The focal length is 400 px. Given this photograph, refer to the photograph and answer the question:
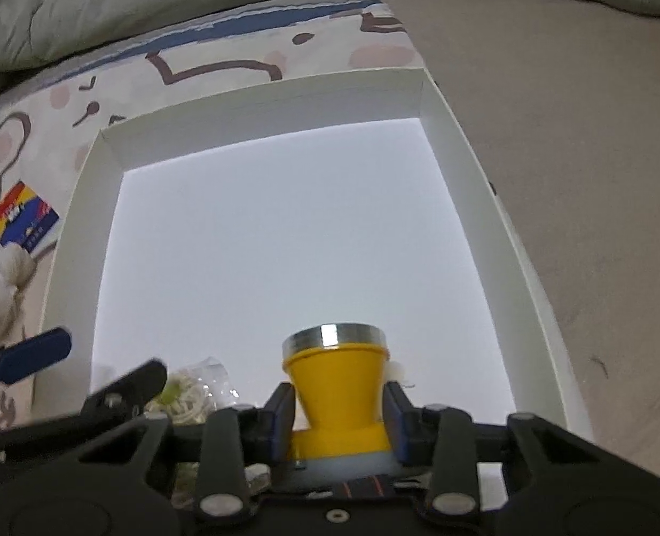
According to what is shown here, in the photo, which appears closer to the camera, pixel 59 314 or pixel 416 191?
pixel 59 314

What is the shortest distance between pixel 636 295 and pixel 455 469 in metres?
0.270

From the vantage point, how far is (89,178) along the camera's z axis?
0.263 m

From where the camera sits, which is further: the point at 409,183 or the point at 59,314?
the point at 409,183

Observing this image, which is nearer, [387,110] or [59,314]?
[59,314]

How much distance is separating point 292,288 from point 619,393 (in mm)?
229

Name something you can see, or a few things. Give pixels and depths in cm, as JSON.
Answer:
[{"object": "yellow flashlight", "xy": [335, 393], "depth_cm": 12.5}]

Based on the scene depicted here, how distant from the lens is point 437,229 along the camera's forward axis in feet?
0.847

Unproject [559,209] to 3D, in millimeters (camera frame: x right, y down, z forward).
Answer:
(183, -49, 277)

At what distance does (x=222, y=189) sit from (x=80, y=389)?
6.96 inches

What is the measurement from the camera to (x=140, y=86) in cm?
36.7

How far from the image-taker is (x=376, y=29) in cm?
37.4

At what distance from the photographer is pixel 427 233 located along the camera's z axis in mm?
258

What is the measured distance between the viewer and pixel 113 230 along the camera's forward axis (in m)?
0.282

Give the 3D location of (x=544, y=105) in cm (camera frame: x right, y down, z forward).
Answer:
(22.1, -17.3, 34.4)

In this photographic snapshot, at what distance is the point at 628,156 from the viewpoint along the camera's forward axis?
305 millimetres

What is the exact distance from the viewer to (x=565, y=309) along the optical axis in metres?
0.236

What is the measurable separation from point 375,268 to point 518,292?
9.1 cm
